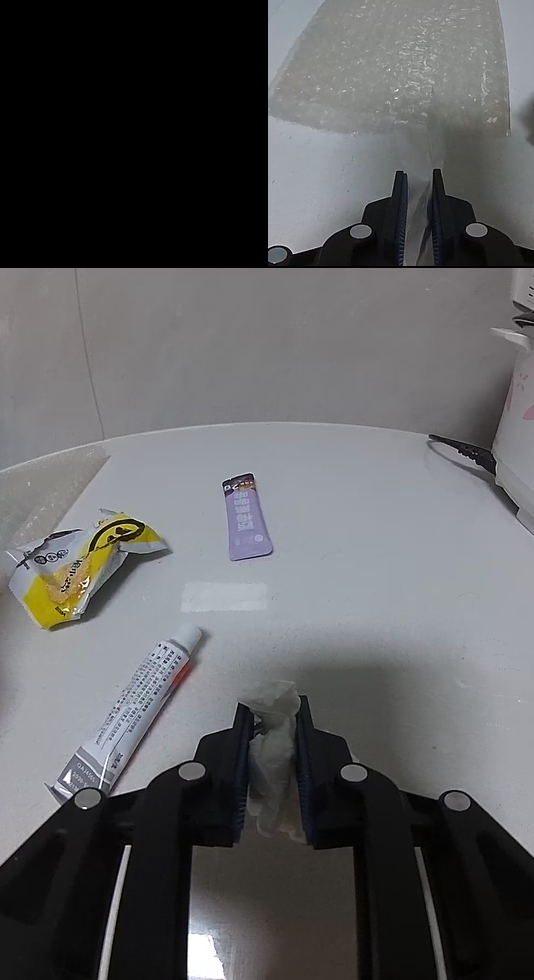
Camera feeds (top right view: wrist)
Q: Checking: how far is pixel <274, 130> from my camera right now?
A: 17.6 cm
Q: Report the depth value at the bubble wrap sheet at pixel <401, 39>.
A: 21.1 cm
Q: In terms of depth, which comes first from the camera: pixel <400, 41> or pixel <441, 243>?
A: Pixel <441, 243>
